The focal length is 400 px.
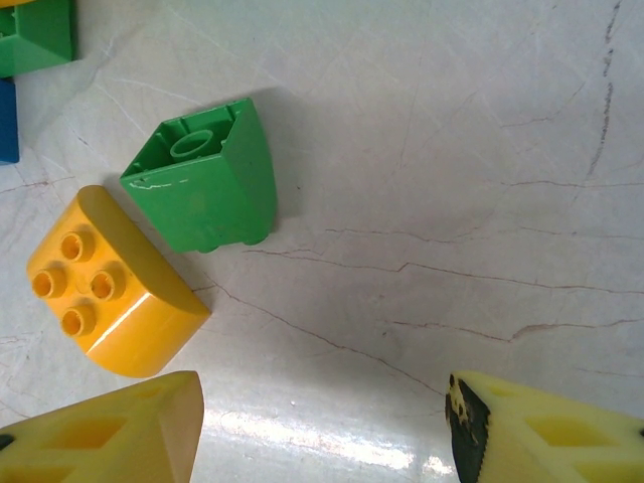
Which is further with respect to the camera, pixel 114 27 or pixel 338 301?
pixel 114 27

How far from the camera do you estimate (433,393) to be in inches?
4.40

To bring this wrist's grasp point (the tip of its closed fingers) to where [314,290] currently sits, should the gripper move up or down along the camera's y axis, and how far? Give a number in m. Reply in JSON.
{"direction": "up", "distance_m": 0.021}

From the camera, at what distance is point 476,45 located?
108mm

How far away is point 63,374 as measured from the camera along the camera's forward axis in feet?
0.49

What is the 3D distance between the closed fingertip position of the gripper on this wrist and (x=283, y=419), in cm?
4.0

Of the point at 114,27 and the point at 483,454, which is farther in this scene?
the point at 114,27

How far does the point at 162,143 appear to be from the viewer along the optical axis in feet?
0.39

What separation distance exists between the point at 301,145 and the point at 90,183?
0.08 m

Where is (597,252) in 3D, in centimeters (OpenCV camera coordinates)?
(7.2, 0.2, 10.0)

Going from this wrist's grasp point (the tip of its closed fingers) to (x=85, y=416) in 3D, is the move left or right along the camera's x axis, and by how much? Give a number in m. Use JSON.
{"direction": "left", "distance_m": 0.043}

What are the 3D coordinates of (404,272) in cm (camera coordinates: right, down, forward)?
(2.5, 0.8, 11.4)

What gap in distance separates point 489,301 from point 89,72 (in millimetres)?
158

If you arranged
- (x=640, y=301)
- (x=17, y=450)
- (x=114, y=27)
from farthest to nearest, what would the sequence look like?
1. (x=114, y=27)
2. (x=640, y=301)
3. (x=17, y=450)

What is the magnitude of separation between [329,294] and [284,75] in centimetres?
6.9

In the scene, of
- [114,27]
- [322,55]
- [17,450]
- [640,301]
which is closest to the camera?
[17,450]

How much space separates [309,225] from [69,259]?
0.241ft

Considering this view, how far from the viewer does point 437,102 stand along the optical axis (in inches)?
4.37

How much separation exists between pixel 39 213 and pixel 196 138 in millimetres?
83

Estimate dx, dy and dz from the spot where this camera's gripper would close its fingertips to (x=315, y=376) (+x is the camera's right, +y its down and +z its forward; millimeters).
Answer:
(-2, 6, 29)

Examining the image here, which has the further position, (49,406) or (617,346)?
(49,406)

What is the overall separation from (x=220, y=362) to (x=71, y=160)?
9.4 centimetres

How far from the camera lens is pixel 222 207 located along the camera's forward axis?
0.346 ft

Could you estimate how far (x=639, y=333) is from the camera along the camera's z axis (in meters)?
0.10

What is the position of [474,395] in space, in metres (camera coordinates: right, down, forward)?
(0.031, 0.030, 0.077)

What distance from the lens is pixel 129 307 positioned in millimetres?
117

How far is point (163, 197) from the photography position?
0.10 m
